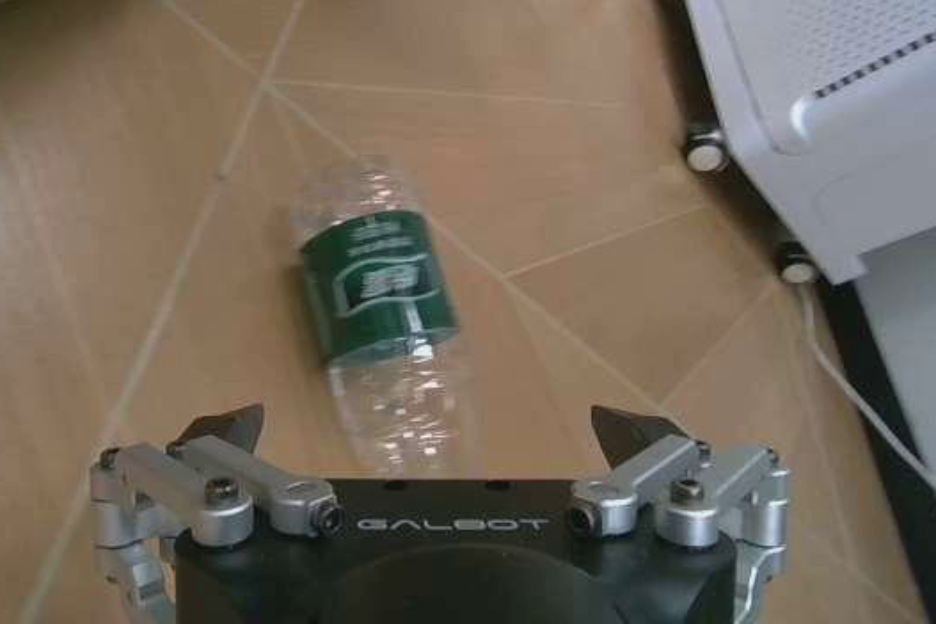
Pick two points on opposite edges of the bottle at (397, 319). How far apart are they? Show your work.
True size ~ 6.1 cm
Edges: (318, 340), (452, 306)
Size in pixels = sqrt((452 - 318)**2 + (340 - 306)**2) = 138 px
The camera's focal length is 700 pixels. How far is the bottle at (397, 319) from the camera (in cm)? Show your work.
Distance = focal length * true size / size in pixels = 700 * 6.1 / 138 = 30.9 cm
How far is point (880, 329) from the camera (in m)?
1.098
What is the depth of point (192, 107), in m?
0.332
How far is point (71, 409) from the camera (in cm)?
23.6
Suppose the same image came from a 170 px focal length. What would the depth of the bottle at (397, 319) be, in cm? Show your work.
Distance = focal length * true size / size in pixels = 170 * 6.1 / 138 = 7.5 cm
